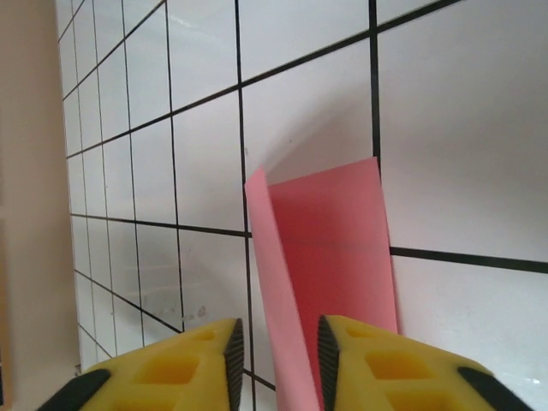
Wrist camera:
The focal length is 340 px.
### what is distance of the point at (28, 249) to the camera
Looks like 59.0 cm.

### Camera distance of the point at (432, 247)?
About 14.0 cm.

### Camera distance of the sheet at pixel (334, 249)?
Around 17.8 cm.

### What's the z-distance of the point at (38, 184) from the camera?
It's roughly 59.8 cm from the lens.

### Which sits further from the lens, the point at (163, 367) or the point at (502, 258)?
The point at (502, 258) sits farther back.

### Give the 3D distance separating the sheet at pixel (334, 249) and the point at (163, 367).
I'd say 12.2 cm.

